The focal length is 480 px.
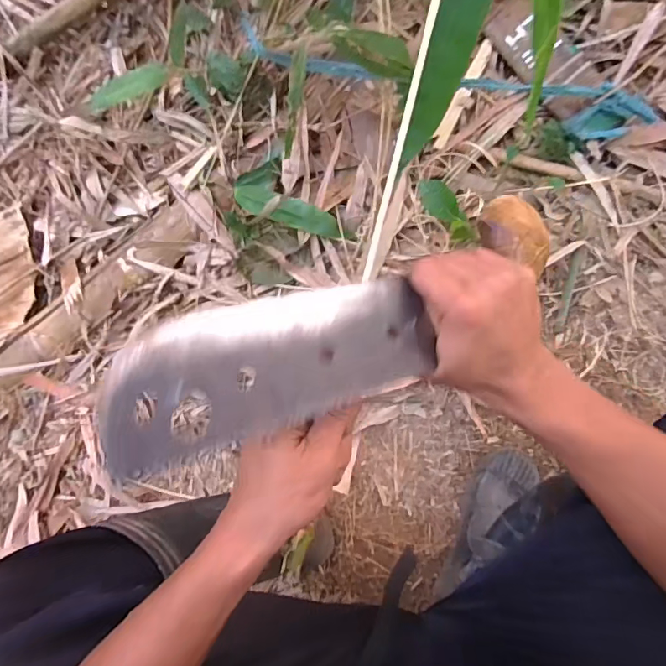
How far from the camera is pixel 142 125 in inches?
33.11

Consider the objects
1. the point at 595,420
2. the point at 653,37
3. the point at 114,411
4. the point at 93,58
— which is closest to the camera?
the point at 114,411

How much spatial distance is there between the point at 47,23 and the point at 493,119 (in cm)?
78.3

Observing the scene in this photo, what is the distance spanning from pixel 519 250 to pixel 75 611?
0.43 metres

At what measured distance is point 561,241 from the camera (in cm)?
71.8

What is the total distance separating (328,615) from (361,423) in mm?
316

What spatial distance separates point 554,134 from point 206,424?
68.7 centimetres

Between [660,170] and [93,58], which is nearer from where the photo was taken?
[660,170]

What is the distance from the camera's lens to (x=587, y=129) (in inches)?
26.88

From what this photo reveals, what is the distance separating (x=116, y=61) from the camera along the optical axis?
855 mm

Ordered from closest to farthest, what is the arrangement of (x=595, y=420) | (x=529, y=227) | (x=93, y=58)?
(x=595, y=420) → (x=529, y=227) → (x=93, y=58)

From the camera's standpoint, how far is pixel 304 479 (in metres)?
0.29

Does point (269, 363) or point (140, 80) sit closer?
point (269, 363)

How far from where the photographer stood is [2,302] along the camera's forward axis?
0.89 m

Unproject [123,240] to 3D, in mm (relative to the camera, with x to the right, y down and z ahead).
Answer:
(-371, -164, 848)

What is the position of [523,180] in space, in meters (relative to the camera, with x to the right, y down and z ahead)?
(0.290, -0.231, 0.727)

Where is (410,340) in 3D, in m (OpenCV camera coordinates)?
(0.052, 0.005, 0.321)

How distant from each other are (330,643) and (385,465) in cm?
31.8

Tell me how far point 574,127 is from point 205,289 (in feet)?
2.02

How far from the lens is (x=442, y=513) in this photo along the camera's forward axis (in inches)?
28.53

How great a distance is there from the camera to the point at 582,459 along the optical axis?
1.082ft

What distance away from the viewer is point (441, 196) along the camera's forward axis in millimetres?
624

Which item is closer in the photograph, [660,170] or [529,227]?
[529,227]
